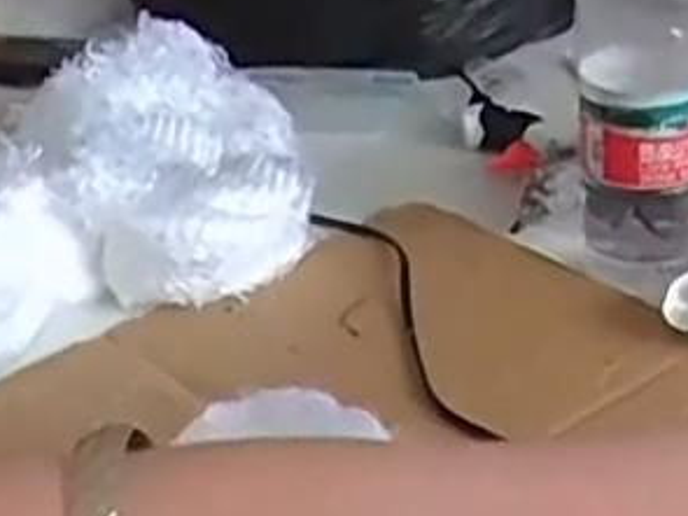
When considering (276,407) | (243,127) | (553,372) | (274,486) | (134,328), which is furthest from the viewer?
(243,127)

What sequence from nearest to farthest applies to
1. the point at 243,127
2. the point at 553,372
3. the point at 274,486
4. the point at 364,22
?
the point at 274,486 < the point at 553,372 < the point at 243,127 < the point at 364,22

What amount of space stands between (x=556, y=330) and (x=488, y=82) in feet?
1.131

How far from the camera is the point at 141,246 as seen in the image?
0.669 meters

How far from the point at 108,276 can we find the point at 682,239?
11.25 inches

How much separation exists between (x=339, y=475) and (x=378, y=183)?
0.625 metres

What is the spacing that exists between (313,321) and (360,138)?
0.838 feet

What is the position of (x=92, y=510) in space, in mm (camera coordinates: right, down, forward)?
(-44, 45, 244)

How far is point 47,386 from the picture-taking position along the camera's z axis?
2.102 feet

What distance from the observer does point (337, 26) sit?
95.2cm

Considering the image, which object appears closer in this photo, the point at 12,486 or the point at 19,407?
the point at 12,486

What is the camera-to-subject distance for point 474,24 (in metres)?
0.919

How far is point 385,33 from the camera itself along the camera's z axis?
0.926 metres

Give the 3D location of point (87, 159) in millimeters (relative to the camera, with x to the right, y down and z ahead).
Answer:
(-121, -46, 673)

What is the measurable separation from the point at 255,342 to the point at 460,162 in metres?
0.253

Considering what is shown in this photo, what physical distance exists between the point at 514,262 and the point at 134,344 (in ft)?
0.620

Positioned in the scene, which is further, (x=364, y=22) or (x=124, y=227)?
(x=364, y=22)

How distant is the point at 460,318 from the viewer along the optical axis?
63.0 cm

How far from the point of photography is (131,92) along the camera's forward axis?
82.0cm

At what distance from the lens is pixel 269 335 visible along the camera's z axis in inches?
25.40

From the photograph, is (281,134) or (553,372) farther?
(281,134)

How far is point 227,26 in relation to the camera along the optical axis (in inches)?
41.28

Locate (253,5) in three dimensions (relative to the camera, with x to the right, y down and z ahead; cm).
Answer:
(-6.3, -18.3, 100.2)
